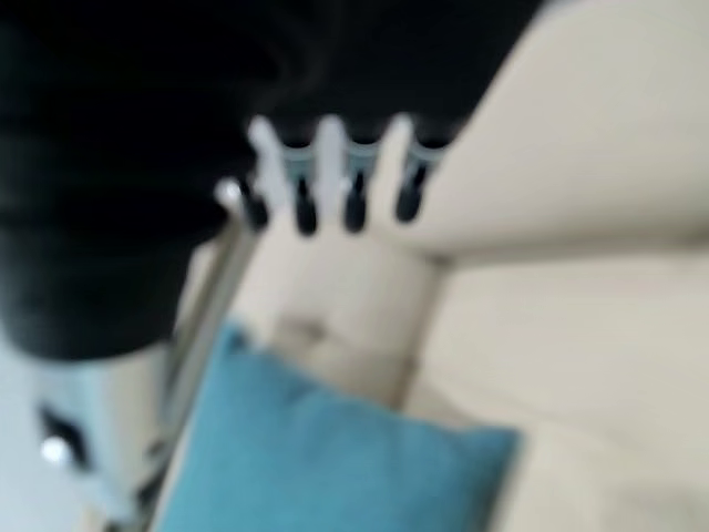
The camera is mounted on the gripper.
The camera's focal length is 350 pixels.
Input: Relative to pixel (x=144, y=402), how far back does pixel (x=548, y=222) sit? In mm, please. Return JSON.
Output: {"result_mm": 354}
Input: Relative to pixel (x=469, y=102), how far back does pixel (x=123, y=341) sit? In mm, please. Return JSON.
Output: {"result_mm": 26}
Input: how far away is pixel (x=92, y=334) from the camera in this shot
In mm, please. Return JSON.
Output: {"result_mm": 97}
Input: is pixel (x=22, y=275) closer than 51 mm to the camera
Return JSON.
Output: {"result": false}
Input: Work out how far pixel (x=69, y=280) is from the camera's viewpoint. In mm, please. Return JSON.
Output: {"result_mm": 85}
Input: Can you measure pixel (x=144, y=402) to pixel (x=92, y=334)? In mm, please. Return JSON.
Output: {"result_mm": 67}
